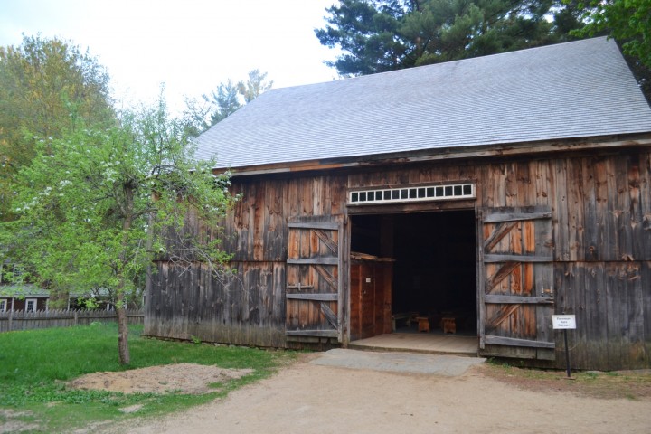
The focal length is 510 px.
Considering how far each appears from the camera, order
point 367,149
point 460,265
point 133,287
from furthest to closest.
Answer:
point 460,265 → point 367,149 → point 133,287

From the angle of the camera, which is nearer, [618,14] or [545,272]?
[545,272]

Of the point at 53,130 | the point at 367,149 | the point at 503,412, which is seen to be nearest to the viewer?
the point at 503,412

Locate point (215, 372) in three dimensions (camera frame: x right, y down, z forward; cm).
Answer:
(-195, 275, 907)

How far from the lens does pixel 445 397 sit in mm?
7195

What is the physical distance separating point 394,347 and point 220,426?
221 inches

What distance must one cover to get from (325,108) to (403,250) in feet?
18.8

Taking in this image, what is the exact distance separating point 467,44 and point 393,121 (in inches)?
510

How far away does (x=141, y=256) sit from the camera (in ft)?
28.9

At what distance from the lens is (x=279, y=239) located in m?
11.9

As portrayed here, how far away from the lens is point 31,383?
798 cm

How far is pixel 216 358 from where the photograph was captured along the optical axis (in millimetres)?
10516

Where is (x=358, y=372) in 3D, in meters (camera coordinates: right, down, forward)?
(0.57, 2.71, 8.89)

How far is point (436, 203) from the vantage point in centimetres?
1038

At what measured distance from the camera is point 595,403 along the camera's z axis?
22.2ft

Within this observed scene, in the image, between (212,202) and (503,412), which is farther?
(212,202)

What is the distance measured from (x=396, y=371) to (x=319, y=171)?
4.75 metres

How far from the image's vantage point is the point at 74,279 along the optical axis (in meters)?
8.15

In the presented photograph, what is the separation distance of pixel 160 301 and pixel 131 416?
23.1 ft

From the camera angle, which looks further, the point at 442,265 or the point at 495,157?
the point at 442,265

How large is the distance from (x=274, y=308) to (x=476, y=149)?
225 inches

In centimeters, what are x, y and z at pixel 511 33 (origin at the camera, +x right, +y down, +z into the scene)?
(836, -828, 2302)

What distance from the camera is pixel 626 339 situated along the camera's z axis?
8.82 metres
